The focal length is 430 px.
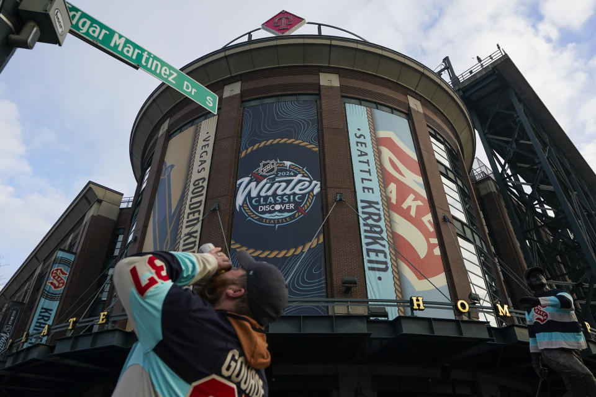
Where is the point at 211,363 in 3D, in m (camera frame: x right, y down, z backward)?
(-0.47, 0.91, -2.34)

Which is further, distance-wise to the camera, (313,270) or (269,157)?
(269,157)

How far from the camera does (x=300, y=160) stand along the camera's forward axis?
66.6 feet

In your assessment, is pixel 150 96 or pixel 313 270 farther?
pixel 150 96

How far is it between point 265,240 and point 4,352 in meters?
13.0

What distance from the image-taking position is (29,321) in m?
31.1

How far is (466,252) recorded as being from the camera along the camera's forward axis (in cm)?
2153

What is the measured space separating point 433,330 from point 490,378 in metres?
5.86

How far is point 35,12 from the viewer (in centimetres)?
452

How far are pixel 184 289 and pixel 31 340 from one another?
2958 cm

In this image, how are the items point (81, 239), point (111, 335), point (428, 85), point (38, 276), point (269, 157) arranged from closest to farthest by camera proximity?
point (111, 335) < point (269, 157) < point (428, 85) < point (81, 239) < point (38, 276)

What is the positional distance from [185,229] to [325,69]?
460 inches

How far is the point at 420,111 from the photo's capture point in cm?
2508

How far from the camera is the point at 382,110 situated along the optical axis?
2355cm

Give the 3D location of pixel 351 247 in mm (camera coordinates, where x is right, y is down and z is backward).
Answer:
(2226, 2043, -17875)

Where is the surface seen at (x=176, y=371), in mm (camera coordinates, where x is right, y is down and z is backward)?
(-636, 909, -2232)

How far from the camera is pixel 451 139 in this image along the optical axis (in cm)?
2766

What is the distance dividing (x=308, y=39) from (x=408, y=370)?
56.9ft

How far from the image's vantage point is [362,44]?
2384cm

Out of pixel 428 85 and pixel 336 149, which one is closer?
pixel 336 149

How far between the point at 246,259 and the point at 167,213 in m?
20.1

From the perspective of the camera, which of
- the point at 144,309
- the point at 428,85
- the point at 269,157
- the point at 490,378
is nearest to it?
the point at 144,309

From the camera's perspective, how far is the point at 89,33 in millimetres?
6453
